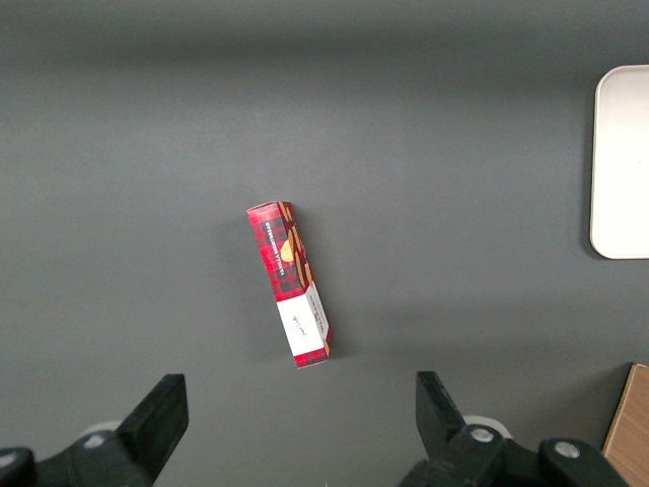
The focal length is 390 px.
the depth at the spot at pixel 116,468?

9.0 cm

Give me the range from the camera to the spot at pixel 479,280.

58.4 cm

Distance from camera to the spot at pixel 375,147: does it exceed 23 cm? (yes/no)

Yes

Report the point-to-point distance between the spot at pixel 45,214 and the spot at pixel 527,105.

74.1 cm

is the spot at pixel 527,105 more distant from the lens than the spot at pixel 151,464
(yes/no)

Yes

Please tell me the depth of the spot at pixel 89,228 as seen from the camera.

60.5 cm

If you stretched a string from the spot at pixel 151,464 straight to the spot at pixel 89,228, how long would it be?

58.6 cm

